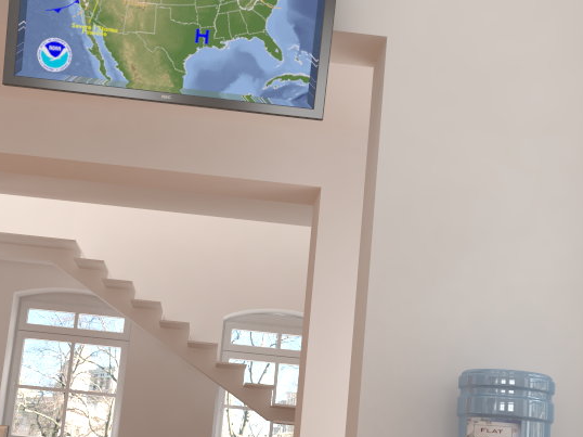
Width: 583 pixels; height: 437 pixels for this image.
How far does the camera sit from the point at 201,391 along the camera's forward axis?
33.6 feet

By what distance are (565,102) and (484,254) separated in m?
0.81

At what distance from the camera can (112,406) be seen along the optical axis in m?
12.2

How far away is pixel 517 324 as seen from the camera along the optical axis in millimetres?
4159

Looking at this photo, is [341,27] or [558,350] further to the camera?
[341,27]

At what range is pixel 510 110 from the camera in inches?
173

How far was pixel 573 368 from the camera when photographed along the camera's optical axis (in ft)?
13.6

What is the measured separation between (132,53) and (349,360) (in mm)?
3064

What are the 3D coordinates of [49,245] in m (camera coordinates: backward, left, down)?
(-9.67, 2.45, 0.27)

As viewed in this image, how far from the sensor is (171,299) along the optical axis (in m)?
10.5

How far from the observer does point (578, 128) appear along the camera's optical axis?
441 centimetres

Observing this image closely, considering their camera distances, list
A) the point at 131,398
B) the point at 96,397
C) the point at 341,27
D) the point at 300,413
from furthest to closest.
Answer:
the point at 96,397
the point at 131,398
the point at 300,413
the point at 341,27

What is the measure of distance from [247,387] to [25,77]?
5.96 m

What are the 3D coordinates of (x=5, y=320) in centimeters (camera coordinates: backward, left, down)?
(-1025, 308, 110)

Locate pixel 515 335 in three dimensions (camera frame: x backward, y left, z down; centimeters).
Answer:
(-415, -97, 51)

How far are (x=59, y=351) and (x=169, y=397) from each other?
8.79 feet

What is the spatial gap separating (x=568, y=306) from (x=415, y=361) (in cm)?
72

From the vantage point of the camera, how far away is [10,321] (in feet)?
33.7

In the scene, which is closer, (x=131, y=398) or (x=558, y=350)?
(x=558, y=350)

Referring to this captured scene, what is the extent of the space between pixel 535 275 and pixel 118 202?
5752mm

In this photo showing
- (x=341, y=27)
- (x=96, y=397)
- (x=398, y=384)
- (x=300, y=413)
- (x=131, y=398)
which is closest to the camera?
(x=398, y=384)

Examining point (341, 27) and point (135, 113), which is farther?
point (135, 113)

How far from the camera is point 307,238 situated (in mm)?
10777
